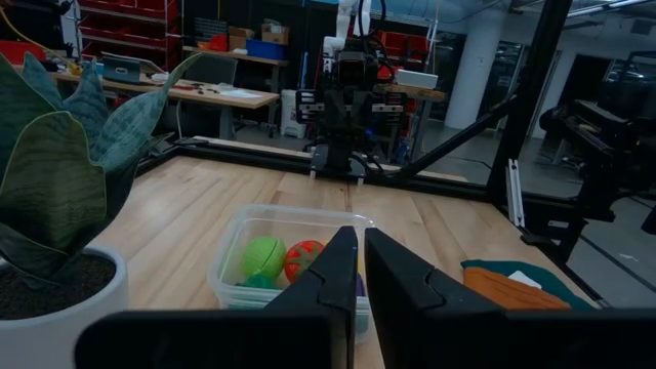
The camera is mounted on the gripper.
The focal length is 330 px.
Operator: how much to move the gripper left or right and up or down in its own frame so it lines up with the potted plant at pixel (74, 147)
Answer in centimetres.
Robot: To line the gripper up with the potted plant at pixel (74, 147) in its own frame, it should move 12.5 cm to the left and 2.3 cm up.
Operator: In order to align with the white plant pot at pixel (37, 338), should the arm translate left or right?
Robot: The lateral correction needed for the white plant pot at pixel (37, 338) is to the left.
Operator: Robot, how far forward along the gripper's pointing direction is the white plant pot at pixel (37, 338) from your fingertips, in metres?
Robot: Counting only the direction the gripper points, the white plant pot at pixel (37, 338) is ahead of the jaw tips by 0.067 m.
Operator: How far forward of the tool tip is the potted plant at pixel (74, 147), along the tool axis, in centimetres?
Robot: The fingertips would come level with the potted plant at pixel (74, 147) after a forward move of 4.8 cm.
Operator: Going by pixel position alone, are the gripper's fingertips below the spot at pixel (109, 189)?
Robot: Yes.
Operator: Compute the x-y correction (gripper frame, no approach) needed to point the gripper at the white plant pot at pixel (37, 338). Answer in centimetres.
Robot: In gripper coordinates, pointing the fingers straight at the white plant pot at pixel (37, 338) calls for a shift of 19.7 cm to the left and 10.6 cm down.
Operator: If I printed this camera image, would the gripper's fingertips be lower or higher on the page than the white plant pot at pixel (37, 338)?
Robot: The gripper's fingertips are higher in the camera image.
